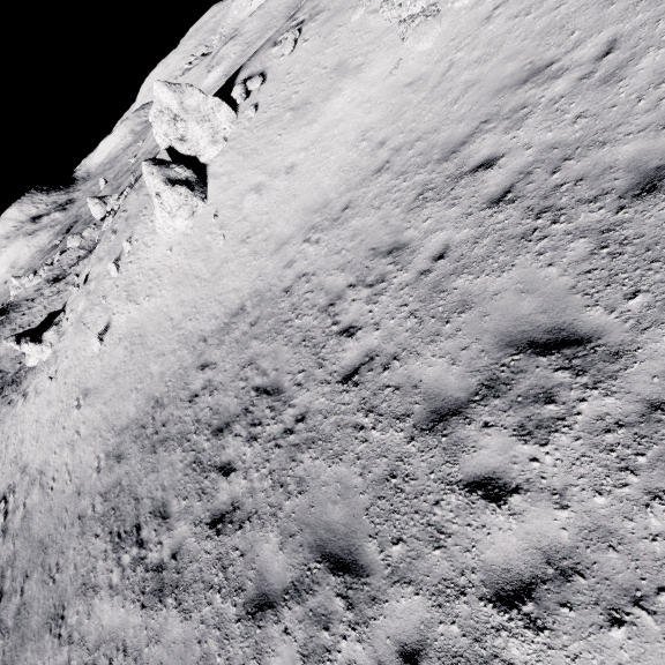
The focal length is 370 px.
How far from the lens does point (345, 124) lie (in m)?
11.9

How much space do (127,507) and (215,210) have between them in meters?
11.1

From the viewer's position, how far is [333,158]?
11713 mm

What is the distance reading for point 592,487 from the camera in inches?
147

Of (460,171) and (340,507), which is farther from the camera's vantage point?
(460,171)

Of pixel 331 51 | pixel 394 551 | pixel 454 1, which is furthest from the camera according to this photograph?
pixel 331 51

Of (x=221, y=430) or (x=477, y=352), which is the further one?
(x=221, y=430)

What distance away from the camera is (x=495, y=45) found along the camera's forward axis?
27.5ft

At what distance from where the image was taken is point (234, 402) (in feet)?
30.6

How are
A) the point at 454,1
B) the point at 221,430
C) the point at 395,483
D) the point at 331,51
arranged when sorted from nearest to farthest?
the point at 395,483
the point at 221,430
the point at 454,1
the point at 331,51

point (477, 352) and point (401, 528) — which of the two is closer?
point (401, 528)

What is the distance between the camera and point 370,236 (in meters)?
8.74

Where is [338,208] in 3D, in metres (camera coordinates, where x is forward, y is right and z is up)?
(10.37, 0.18, 3.48)

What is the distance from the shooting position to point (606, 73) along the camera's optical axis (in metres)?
6.03

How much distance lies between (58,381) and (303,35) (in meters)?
20.0

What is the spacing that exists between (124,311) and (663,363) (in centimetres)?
1857

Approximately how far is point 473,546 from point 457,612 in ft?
2.25

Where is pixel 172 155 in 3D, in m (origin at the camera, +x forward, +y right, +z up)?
(16.98, -7.36, 8.15)

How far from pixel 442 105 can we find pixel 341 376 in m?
7.07

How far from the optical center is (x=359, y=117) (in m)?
11.6

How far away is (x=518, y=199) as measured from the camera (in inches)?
244

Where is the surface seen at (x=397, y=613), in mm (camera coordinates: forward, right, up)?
(4455, 787, -3390)

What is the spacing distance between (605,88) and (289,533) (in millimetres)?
8908
